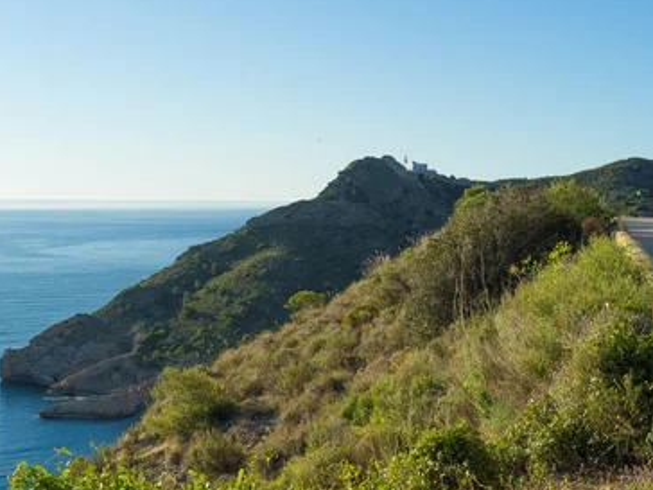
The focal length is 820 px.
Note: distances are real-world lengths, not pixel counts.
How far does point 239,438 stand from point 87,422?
2825cm

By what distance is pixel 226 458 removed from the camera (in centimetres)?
1670

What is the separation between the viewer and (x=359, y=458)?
354 inches

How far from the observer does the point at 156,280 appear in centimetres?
6260

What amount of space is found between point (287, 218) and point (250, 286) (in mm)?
12589

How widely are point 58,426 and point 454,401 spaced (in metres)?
39.1

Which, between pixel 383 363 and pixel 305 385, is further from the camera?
pixel 305 385

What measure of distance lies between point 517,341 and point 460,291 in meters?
5.79

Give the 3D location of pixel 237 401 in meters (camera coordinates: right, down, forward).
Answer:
(-2.48, 4.35, 22.55)

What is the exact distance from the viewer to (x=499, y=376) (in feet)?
30.4

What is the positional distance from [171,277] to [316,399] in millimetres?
46098

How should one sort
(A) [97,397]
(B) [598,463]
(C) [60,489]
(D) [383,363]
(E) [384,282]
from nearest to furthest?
(C) [60,489], (B) [598,463], (D) [383,363], (E) [384,282], (A) [97,397]

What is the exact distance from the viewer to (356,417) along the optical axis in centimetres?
1347

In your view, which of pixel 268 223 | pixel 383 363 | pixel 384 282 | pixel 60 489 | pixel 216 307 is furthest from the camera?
pixel 268 223

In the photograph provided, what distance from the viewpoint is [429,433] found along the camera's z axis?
5.83 meters

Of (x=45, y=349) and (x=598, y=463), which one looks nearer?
(x=598, y=463)

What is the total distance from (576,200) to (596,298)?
9490 millimetres

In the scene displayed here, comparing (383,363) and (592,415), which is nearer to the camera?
(592,415)

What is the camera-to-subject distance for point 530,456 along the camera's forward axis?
22.3 ft

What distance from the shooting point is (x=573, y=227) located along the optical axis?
17.1 metres

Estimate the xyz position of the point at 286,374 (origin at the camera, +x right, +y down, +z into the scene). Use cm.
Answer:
(-107, 341, 2145)

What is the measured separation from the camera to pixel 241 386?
23.5 m

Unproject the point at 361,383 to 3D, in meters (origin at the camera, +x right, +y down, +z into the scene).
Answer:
(0.71, 2.85, 16.80)
